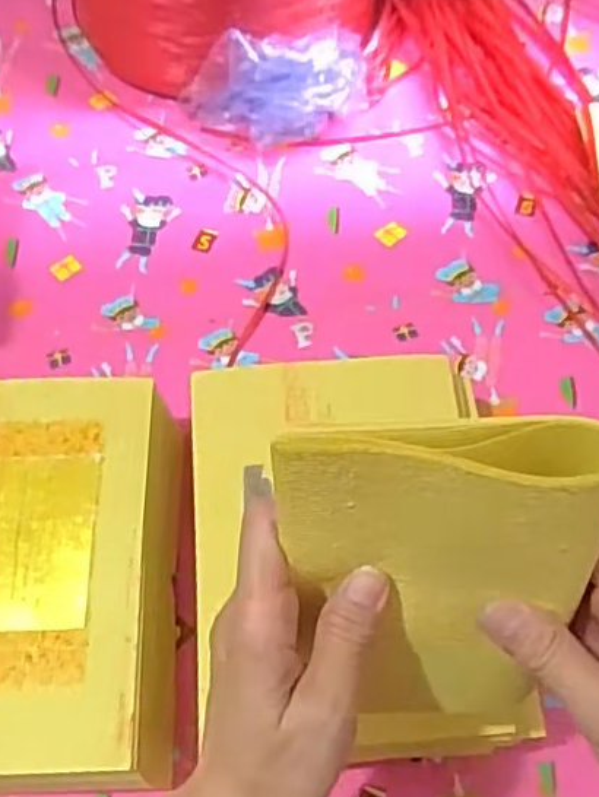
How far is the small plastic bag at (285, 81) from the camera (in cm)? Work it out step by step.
Opposite edges: (190, 86), (362, 89)
Physical size ~ 13.7 cm
Size in pixels = sqrt((362 - 190)**2 + (89 - 86)**2) = 172 px
Focal length ~ 820 px
Depth = focal length * physical size / size in pixels = 820 * 13.7 / 172 = 65.3 cm
